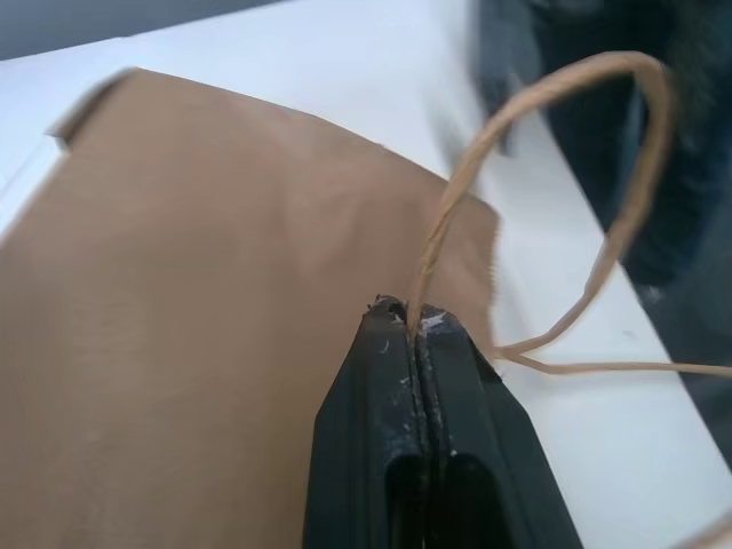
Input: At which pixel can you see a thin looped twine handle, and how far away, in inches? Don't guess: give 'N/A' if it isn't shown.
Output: x=549, y=172, 10 inches
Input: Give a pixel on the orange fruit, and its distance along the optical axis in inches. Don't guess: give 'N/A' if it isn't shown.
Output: N/A
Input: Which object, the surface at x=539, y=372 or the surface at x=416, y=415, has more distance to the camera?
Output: surface at x=539, y=372
